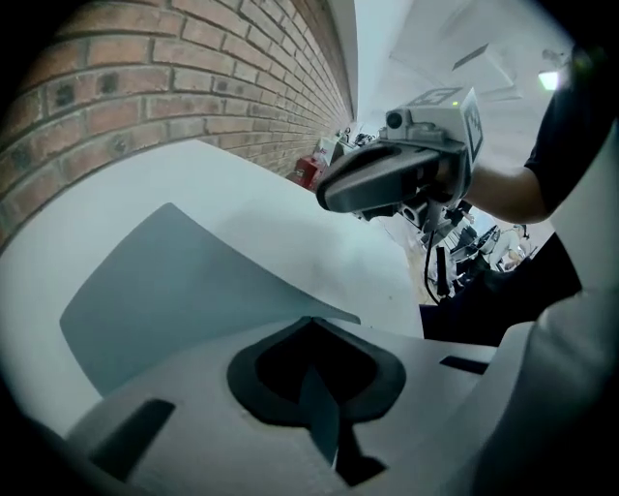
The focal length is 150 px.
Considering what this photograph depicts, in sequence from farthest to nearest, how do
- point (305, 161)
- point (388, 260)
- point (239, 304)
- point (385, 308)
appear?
point (305, 161)
point (388, 260)
point (385, 308)
point (239, 304)

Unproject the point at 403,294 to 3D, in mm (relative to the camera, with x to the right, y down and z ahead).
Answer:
(160, 88, 214)

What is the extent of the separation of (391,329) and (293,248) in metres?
0.17

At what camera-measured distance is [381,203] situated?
0.10 m

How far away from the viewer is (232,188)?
8.31 inches

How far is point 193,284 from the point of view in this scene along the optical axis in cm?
10.4

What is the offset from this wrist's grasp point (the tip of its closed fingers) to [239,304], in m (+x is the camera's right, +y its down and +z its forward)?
(-0.067, -0.001, 0.002)

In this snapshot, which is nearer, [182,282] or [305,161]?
[182,282]

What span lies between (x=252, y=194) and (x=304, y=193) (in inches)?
4.30

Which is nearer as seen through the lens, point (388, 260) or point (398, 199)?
point (398, 199)

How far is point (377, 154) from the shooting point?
0.406 feet

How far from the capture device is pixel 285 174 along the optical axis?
117.8cm

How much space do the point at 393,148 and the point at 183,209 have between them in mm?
246

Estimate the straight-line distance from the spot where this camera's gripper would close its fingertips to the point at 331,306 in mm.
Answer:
45

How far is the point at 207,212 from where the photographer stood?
162 mm

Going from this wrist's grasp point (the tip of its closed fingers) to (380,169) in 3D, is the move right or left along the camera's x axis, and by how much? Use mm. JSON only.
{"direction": "right", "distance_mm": 45}

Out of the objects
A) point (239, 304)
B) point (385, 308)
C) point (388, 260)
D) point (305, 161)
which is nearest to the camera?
point (239, 304)

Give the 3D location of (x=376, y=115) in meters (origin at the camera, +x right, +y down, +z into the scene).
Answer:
(2.022, -3.830, 3.324)

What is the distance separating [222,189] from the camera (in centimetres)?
20.1

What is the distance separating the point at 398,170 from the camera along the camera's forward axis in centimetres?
8.9

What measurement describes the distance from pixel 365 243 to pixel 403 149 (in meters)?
0.18

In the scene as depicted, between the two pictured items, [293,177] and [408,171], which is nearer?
[408,171]

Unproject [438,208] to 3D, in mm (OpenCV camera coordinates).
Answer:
(143, -38, 128)

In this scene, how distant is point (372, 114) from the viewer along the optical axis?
3291 millimetres

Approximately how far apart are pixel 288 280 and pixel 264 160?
2.608 feet

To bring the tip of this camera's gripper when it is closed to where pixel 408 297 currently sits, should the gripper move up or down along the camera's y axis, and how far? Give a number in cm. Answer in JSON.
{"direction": "down", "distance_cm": 4.2}

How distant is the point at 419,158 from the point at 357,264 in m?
0.16
